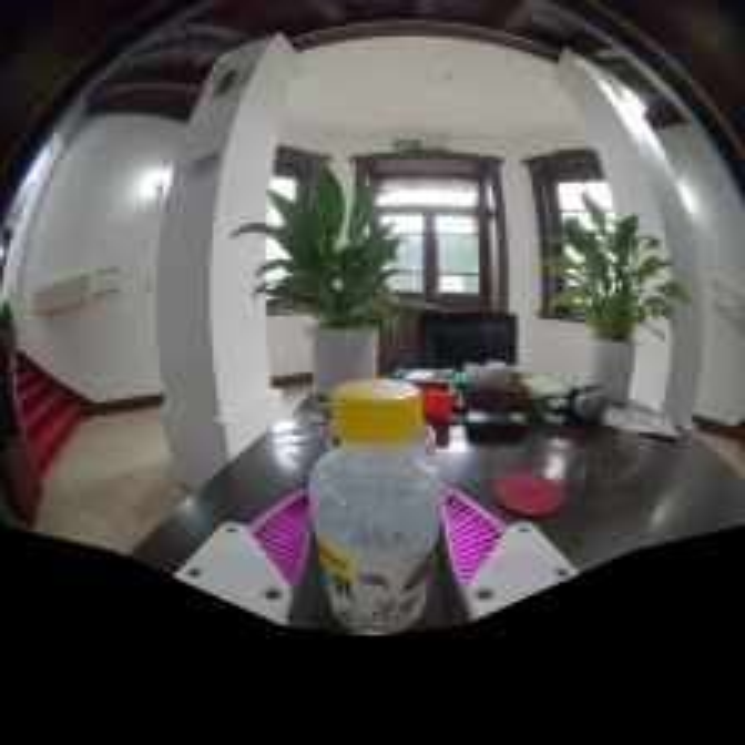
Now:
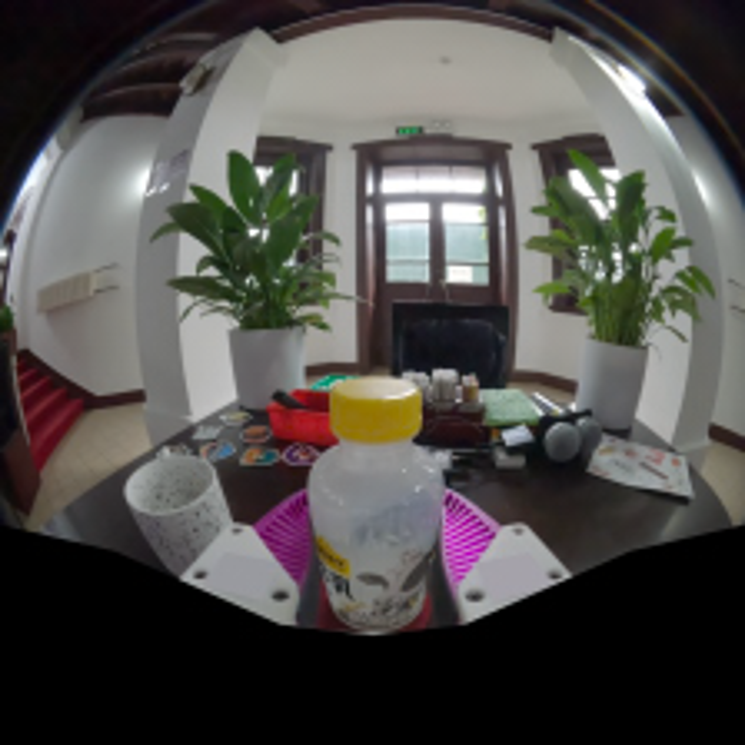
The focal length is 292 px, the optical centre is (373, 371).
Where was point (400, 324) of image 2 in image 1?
[427, 329]
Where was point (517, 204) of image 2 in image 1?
[508, 217]
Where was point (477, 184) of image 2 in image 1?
[469, 197]
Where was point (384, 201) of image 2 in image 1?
[379, 212]
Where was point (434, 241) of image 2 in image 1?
[427, 251]
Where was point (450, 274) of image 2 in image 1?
[443, 284]
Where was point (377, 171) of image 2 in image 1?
[373, 183]
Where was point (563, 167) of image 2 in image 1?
[553, 181]
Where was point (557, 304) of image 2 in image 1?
[545, 311]
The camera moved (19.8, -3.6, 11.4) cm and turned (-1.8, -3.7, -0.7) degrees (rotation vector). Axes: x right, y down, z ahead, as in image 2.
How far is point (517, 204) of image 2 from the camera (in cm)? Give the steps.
In image 1: (508, 217)
Lens distortion: too large to triangulate
Depth: about 259.0 cm
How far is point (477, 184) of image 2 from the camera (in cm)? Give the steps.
In image 1: (469, 197)
Lens distortion: too large to triangulate
Depth: about 293.6 cm
